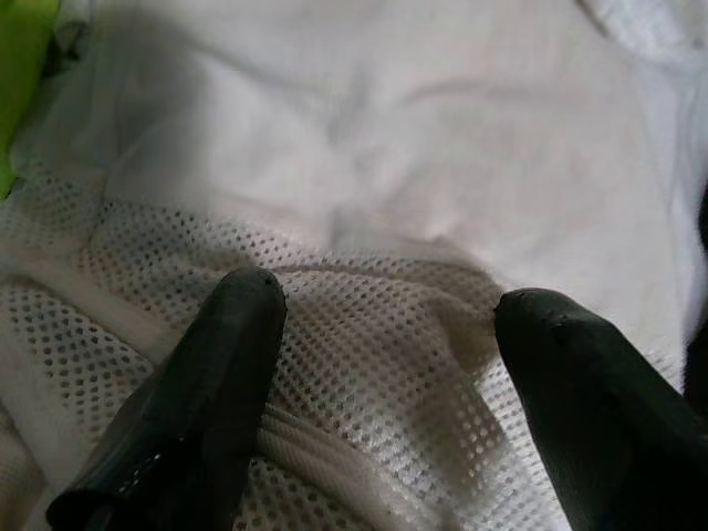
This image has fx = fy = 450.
Prompt: Range to the surface at (513, 135)? No need to be exact.
Response: 13 centimetres.

Prompt: is the surface at (559, 382) behind the surface at (472, 227) depth-wise
Response: No.

Prompt: How far apart, point to point, are the surface at (173, 31) and the surface at (532, 166)? No need to be exact.
Response: 11 centimetres.

Prompt: Estimate the distance between the camera and the surface at (269, 169). No need to be exact.
Response: 12 centimetres.

Prompt: How much distance lies between the surface at (513, 135) and the surface at (559, 382), point to point? No need to be exact.
Response: 9 centimetres.

Prompt: what depth is the surface at (389, 240) at
No need to be exact.
Response: 12 centimetres.

